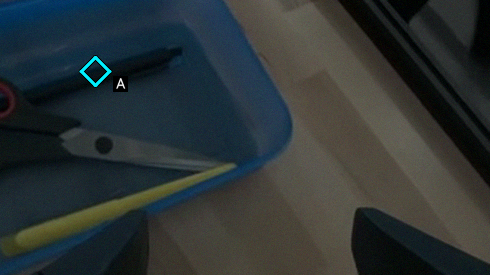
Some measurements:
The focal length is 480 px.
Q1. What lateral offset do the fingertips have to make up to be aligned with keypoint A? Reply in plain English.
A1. Probably 3.4 in left.

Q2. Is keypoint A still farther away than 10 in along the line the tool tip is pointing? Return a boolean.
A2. False

